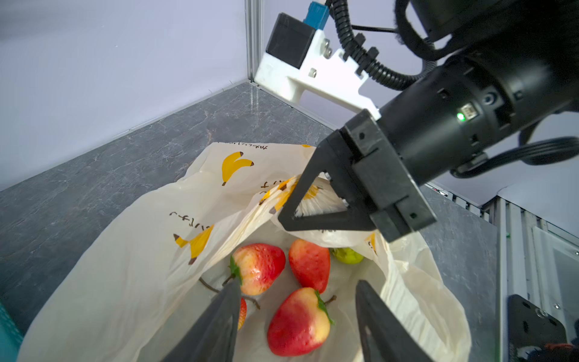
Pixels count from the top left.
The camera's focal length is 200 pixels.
Input: Pixel (516, 283) is how far from the camera (cm)?
Output: 34.0
Input: What distance is pixel (220, 125) from the camera at (cm)?
Output: 48.3
Input: quick check: pixel (134, 147) or pixel (487, 204) closer to cam?
Output: pixel (134, 147)
Input: does pixel (231, 277) exceed 60 cm in distance from the camera
Output: No
Input: Camera-to-pixel (175, 17) range (cm)?
Output: 42.9
